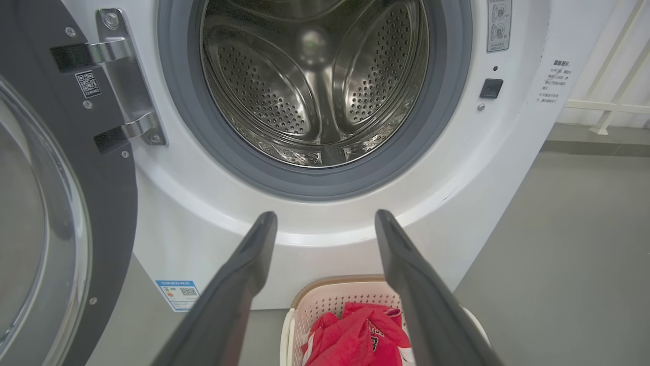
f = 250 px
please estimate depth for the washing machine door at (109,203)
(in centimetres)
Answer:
Around 24.9 cm.
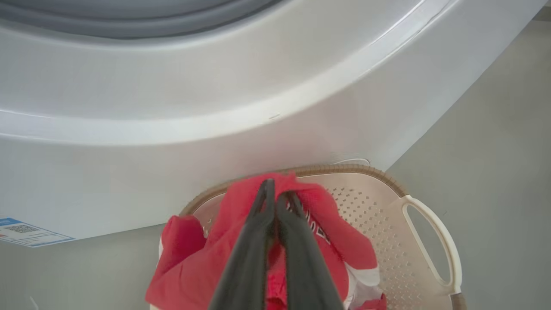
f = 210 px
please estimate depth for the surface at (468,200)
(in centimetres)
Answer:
Around 45.4 cm.
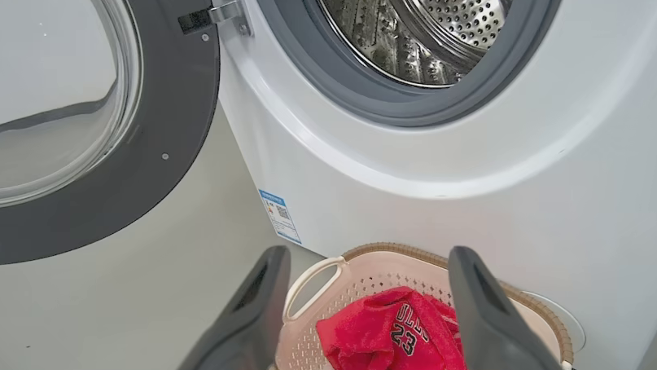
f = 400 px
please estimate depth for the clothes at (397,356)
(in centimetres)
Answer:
Around 46.5 cm.
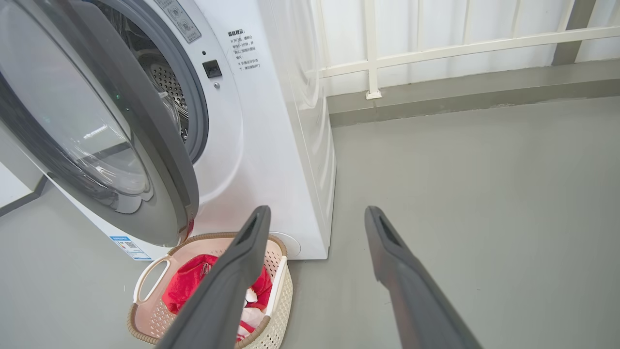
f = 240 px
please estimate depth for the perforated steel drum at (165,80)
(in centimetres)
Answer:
Around 38.9 cm.
